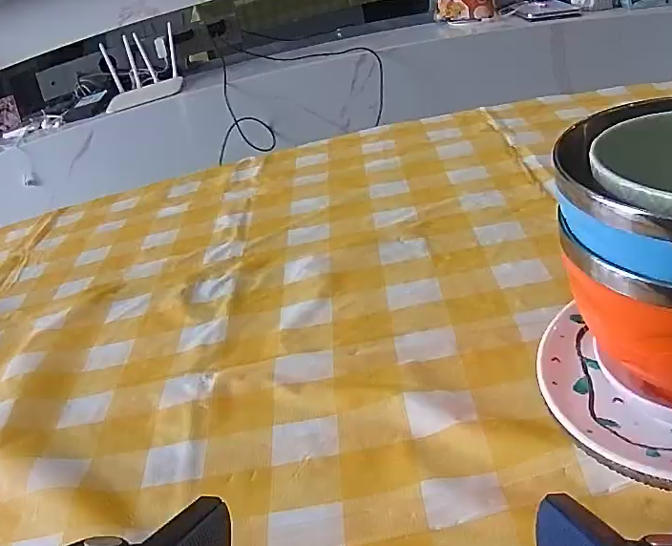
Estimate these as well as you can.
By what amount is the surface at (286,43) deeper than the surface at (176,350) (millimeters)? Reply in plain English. The gap is 1413 mm.
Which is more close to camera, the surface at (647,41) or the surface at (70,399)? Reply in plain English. Closer: the surface at (70,399)
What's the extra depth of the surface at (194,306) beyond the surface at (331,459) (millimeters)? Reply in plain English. About 153 mm.
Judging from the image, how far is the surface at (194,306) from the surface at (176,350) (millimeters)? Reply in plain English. Estimated: 50 mm.
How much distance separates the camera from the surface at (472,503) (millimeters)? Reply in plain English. Around 257 mm.
